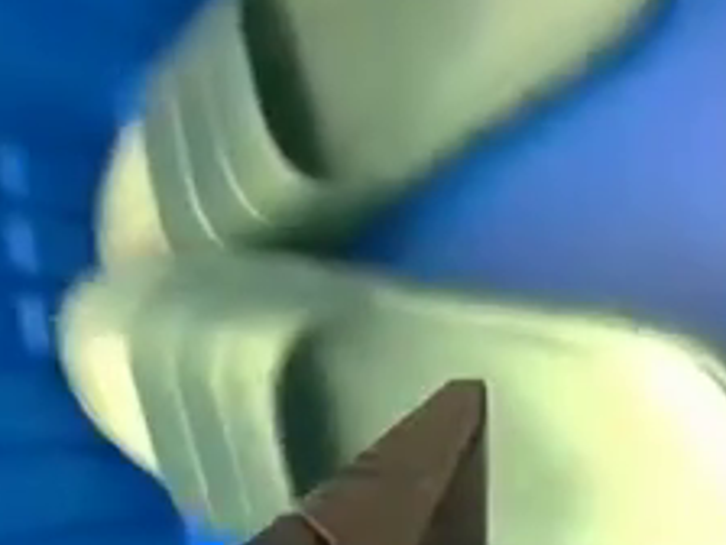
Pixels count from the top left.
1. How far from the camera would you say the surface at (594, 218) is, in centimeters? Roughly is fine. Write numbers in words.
thirty-six centimetres
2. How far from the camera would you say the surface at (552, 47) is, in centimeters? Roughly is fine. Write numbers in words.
thirty-five centimetres
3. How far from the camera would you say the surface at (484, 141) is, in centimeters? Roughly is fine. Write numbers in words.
thirty-nine centimetres
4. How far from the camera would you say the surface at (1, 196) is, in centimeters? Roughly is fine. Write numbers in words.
forty-four centimetres
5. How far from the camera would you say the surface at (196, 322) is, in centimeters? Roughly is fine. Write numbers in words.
thirty-five centimetres
